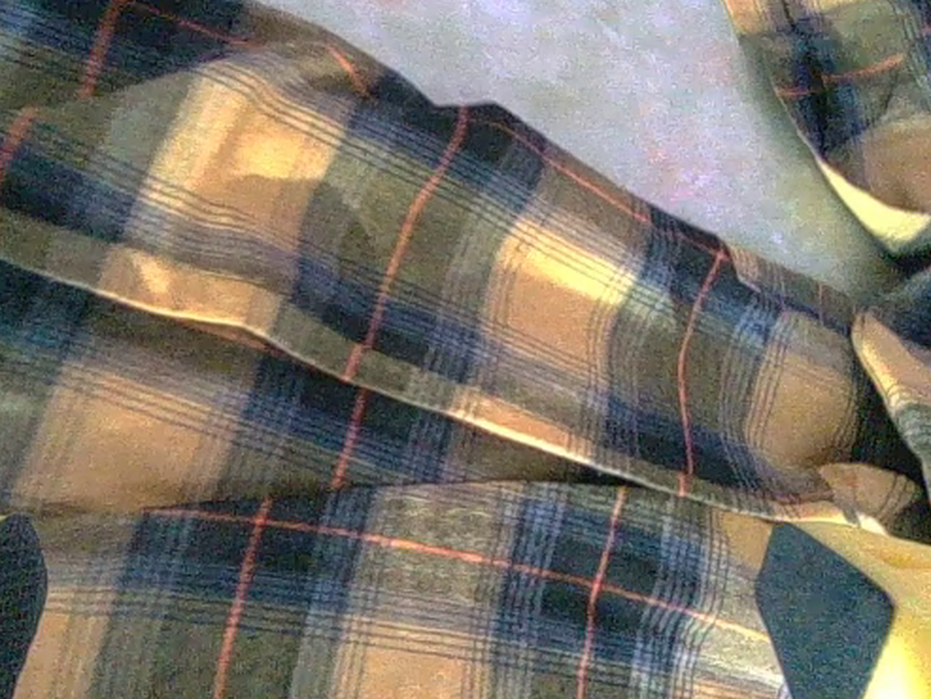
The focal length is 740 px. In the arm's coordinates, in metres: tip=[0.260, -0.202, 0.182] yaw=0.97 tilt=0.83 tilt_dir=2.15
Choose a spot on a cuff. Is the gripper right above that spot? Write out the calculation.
Cuff: at (807, 17)
Where the gripper would land: (212, 480)
Offset right in the picture ≈ 0.278 m
Offset up in the picture ≈ 0.229 m
Picture right, in the arm's axes = (cos(yaw), sin(yaw)) = (cos(0.97), sin(0.97)) = (0.565, 0.825)
Picture up, in the arm's axes = (-sin(yaw), cos(yaw)) = (-0.825, 0.565)
Move = offset right × picture right + offset up × picture up = 0.278 × (0.565, 0.825) + 0.229 × (-0.825, 0.565) = (-0.032, 0.359) m
Goal = tip + move = (0.260, -0.202) + (-0.032, 0.359) = (0.228, 0.157) m
Length of the move = √((-0.032)² + 0.359²) = 0.360 m
Lined up (within 0.02 m)? 0.360 ≥ 0.02, so no
